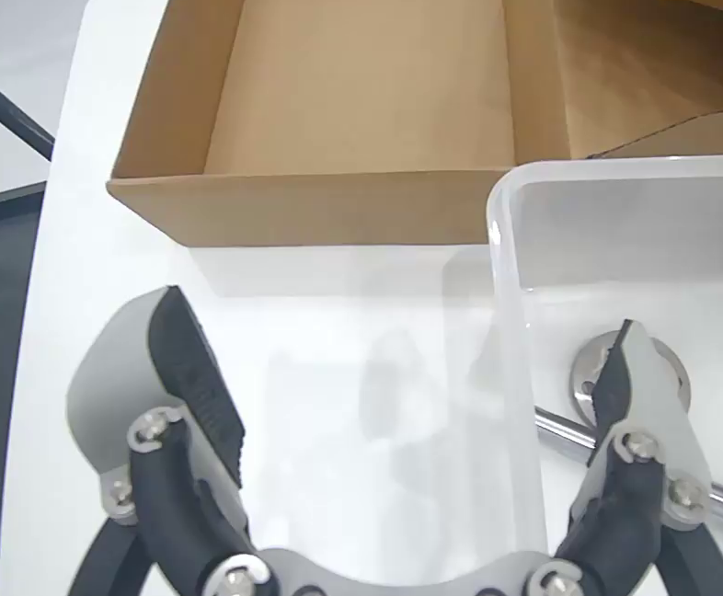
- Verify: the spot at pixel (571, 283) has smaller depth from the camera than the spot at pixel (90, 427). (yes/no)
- no
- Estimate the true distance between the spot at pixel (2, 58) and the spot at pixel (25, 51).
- They're about 9.2 cm apart.
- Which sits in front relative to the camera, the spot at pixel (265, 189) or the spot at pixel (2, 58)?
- The spot at pixel (265, 189).
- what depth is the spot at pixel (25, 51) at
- Estimated at 137.6 cm.
